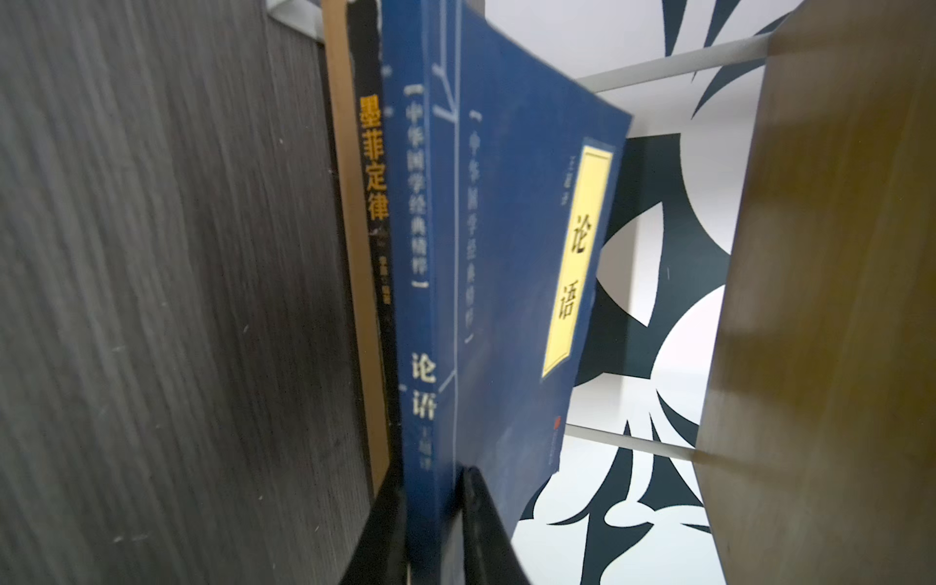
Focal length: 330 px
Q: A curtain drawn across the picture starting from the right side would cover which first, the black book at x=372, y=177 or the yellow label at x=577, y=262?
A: the yellow label
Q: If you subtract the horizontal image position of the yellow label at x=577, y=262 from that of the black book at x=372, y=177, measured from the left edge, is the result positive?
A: no
